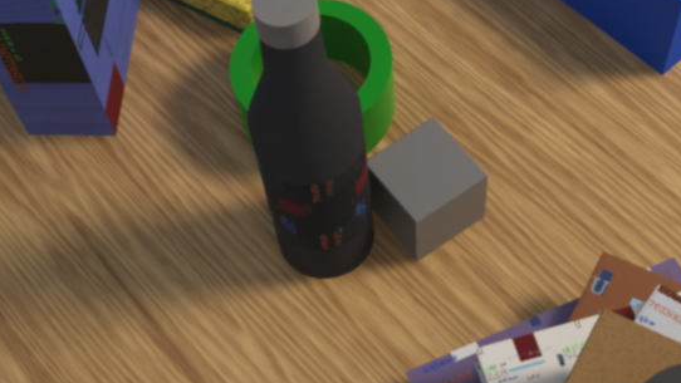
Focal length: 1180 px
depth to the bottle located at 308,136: 589 mm
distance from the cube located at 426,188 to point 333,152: 103 mm
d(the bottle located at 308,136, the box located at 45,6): 186 mm
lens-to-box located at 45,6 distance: 664 mm
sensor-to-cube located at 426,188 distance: 686 mm
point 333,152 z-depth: 600 mm
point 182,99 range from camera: 793 mm
